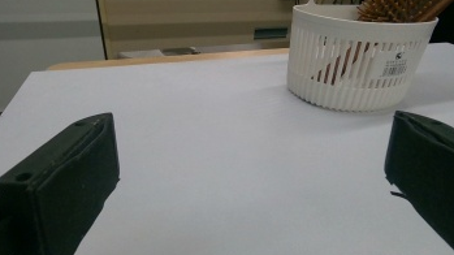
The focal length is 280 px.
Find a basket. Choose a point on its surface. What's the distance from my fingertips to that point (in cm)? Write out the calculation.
Where the fingertips would meet: pixel (245, 124), depth ~ 11.4 cm
Basket: pixel (354, 57), depth ~ 28.9 cm
Forward = object depth - fingertip depth = 28.9 - 11.4 = 17.5 cm
Right of the fingertips ~ 12.7 cm
Down from the fingertips ~ -5.6 cm
Straight-line distance = sqrt(forward**2 + right**2 + down**2) = sqrt(17.5**2 + 12.7**2 + (-5.6)**2) = 22.3 cm
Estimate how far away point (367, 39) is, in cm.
27.7
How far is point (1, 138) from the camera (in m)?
0.257
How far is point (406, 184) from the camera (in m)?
0.083
